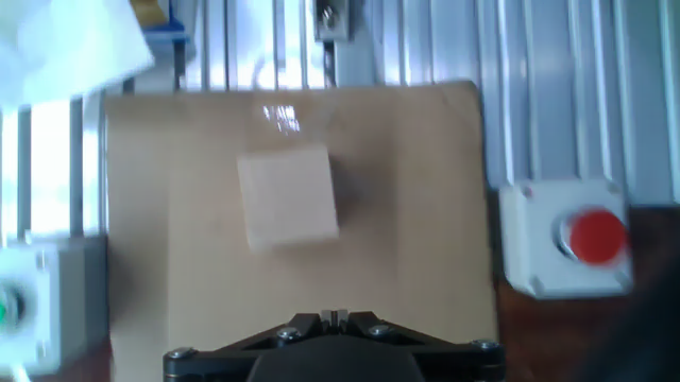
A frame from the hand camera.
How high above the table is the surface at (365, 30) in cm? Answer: It's 0.0cm up.
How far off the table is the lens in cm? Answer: It's 37.6cm up.
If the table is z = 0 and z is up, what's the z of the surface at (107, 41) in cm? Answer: It's 8.1cm up.
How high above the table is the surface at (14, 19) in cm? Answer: It's 7.0cm up.
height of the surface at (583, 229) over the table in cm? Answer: Its height is 9.1cm.
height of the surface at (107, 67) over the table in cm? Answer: Its height is 7.6cm.
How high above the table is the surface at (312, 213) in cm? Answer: Its height is 6.8cm.
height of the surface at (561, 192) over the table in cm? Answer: Its height is 6.7cm.
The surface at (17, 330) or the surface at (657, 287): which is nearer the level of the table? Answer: It's the surface at (657, 287).
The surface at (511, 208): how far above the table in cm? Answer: It's 5.4cm up.
